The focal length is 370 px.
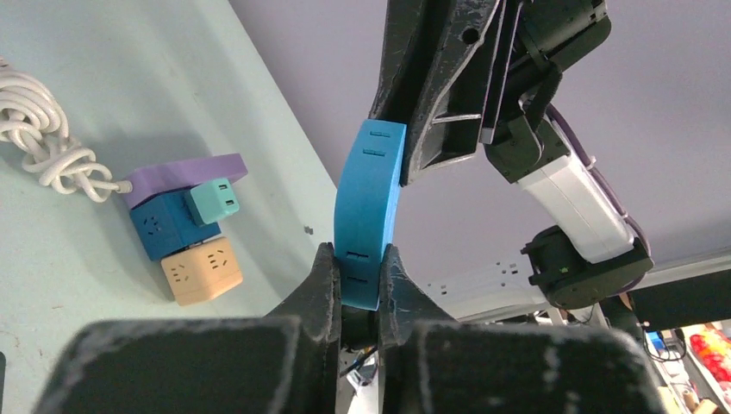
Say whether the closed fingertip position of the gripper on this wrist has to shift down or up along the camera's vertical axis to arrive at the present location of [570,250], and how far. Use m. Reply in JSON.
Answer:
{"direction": "down", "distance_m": 0.032}

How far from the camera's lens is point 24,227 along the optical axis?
1.051ft

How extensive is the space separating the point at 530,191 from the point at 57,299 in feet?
1.44

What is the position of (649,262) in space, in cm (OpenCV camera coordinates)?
(30.3, 5.9, 39.5)

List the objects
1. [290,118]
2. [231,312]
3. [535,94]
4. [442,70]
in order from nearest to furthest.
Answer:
[442,70], [535,94], [231,312], [290,118]

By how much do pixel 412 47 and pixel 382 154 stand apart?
3.53 inches

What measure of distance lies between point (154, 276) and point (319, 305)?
393mm

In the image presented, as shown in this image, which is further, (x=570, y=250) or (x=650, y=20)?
(x=650, y=20)

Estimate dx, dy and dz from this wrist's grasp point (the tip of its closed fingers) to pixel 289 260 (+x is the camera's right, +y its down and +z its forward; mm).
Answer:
(-127, 69, 458)

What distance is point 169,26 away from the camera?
1.843 feet

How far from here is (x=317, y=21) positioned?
745 millimetres

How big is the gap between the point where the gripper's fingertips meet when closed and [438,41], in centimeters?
11.0

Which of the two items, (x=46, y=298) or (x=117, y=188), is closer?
(x=46, y=298)

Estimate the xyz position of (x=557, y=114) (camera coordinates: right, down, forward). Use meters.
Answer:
(0.173, -0.086, 0.337)

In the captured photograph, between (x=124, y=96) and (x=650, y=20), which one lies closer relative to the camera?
(x=124, y=96)

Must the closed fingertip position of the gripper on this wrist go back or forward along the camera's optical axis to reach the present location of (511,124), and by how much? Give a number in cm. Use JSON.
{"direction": "forward", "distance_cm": 13.9}

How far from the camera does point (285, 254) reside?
23.75 inches

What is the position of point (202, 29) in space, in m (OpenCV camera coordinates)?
(-0.283, -0.303, 0.625)

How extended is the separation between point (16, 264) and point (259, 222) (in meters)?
0.30

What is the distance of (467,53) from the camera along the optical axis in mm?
173

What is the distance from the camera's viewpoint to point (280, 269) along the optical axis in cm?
58.0

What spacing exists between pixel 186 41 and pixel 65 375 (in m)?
0.67

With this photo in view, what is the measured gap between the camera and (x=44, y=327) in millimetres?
308

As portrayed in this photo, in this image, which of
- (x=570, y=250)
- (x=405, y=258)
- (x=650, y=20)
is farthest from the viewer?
(x=405, y=258)

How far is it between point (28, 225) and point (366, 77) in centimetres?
60.7

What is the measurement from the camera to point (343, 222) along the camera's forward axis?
115mm

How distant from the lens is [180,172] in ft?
1.37
